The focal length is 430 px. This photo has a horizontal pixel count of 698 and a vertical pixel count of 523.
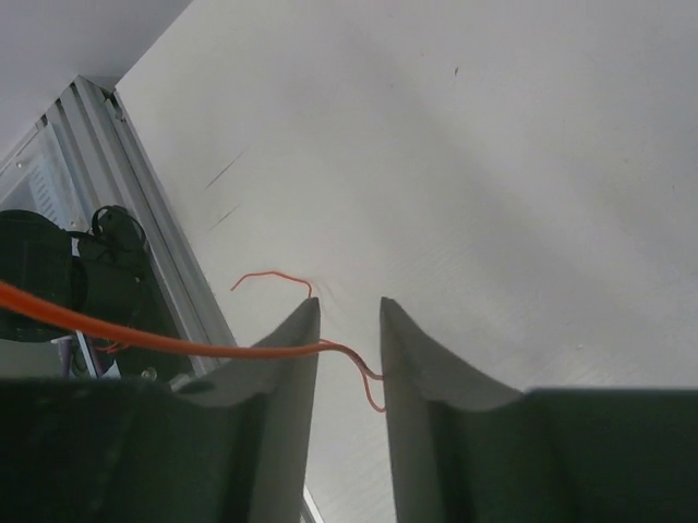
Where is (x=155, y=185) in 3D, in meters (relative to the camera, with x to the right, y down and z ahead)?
(-0.200, -0.083, 0.433)

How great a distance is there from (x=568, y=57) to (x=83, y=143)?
0.506 meters

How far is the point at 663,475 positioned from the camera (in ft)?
0.096

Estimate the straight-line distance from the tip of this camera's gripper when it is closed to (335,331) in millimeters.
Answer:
173

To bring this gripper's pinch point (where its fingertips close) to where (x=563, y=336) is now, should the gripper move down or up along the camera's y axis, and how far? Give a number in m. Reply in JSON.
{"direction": "down", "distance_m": 0.025}

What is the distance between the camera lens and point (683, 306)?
237 mm

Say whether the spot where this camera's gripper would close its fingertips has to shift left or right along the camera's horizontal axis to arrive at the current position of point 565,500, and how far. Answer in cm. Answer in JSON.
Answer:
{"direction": "right", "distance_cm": 2.1}

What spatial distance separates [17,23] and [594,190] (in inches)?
23.02

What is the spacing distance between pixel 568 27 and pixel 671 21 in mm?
58

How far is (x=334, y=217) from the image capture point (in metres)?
0.339

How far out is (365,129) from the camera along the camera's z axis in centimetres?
34.3

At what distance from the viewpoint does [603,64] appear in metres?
0.279

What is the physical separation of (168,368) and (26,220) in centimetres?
15.5

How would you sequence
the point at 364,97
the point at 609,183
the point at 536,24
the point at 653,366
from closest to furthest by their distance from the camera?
the point at 653,366 < the point at 609,183 < the point at 536,24 < the point at 364,97

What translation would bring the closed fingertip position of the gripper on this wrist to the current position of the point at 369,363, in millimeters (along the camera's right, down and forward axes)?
(15, 51, 155)

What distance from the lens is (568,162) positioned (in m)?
0.276

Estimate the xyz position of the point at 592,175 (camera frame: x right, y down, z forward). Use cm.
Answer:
(15.4, -5.8, 26.9)

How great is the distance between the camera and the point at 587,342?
0.252m

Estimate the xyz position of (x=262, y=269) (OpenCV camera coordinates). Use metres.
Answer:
(-0.074, 0.002, 0.357)

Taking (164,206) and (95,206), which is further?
(95,206)

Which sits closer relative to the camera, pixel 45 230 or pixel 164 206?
pixel 45 230

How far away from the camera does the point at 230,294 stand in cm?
36.6

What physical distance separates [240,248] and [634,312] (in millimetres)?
293

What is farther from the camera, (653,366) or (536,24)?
(536,24)

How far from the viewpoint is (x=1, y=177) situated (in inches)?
21.80

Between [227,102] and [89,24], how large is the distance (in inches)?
9.03

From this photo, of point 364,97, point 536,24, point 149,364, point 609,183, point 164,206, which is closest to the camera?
point 609,183
